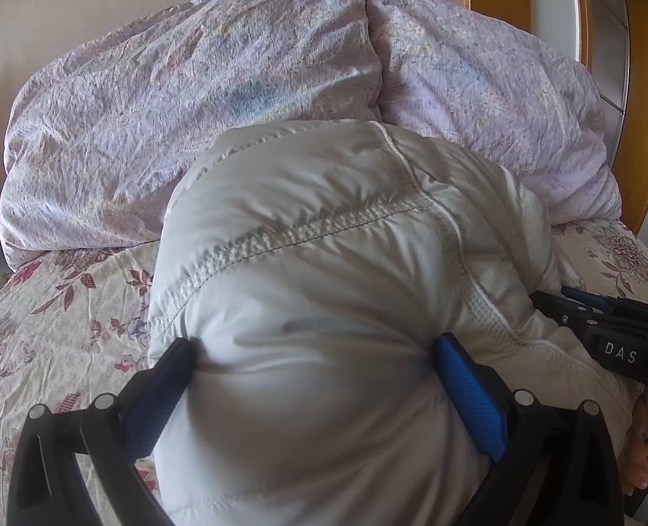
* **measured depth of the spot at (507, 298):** 12 cm.
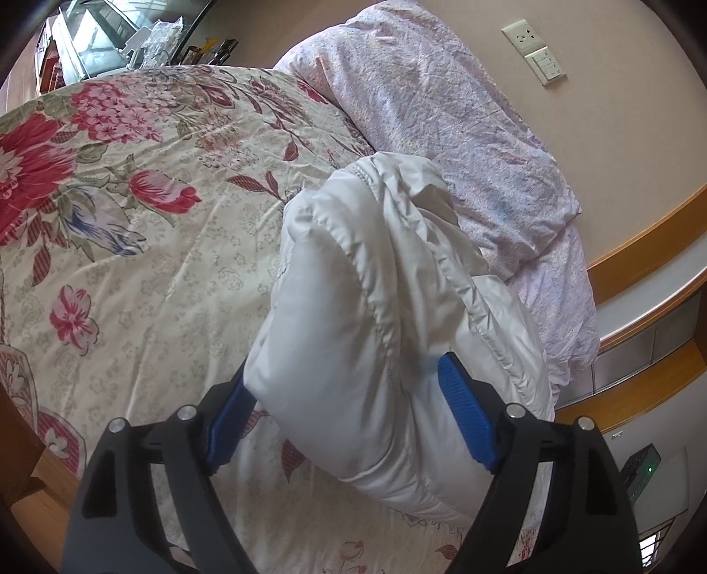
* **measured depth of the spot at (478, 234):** 46 cm.
